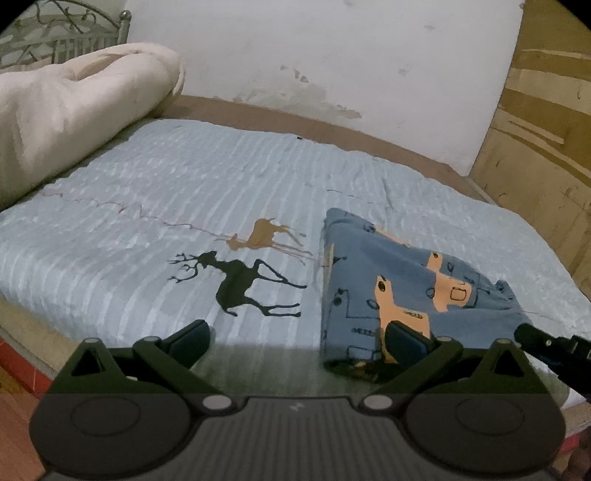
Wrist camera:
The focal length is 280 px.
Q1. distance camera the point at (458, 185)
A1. 98.1 cm.

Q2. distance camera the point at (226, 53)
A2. 113.0 cm.

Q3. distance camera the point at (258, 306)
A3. 20.0 cm.

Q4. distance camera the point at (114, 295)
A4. 16.2 cm.

